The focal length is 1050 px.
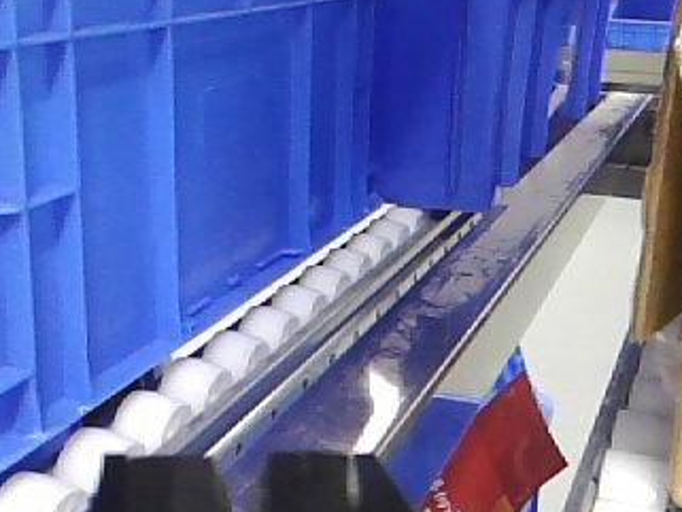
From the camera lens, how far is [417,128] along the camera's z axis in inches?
26.37

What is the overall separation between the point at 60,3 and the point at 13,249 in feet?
0.26

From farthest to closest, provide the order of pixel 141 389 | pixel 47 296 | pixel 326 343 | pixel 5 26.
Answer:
pixel 326 343, pixel 141 389, pixel 47 296, pixel 5 26

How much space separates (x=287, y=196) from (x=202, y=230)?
0.10m

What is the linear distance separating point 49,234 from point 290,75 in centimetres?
20.4

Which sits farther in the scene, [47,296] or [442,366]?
[442,366]

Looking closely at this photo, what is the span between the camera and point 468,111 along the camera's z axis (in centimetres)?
66.6

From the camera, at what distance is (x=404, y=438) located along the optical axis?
351 millimetres

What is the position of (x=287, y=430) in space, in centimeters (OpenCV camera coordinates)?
(-1.7, 5.6, 33.4)

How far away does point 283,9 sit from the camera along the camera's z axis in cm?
48.1

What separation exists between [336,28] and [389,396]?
252 mm

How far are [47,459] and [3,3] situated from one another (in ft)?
0.53

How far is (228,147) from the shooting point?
1.495 feet

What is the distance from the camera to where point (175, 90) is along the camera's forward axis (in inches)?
15.77

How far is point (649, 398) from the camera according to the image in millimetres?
432

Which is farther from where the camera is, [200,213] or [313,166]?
[313,166]

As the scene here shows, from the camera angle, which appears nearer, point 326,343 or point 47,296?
point 47,296

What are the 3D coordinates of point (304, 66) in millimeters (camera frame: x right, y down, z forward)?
(-17, -93, 512)

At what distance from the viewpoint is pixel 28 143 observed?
0.32 m

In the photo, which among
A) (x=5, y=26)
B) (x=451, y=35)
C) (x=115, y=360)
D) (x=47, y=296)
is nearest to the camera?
(x=5, y=26)

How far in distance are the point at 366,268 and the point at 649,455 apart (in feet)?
0.78

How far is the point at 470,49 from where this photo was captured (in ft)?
2.13

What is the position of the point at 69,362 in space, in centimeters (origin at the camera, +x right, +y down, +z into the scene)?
(-9.3, 3.7, 35.5)
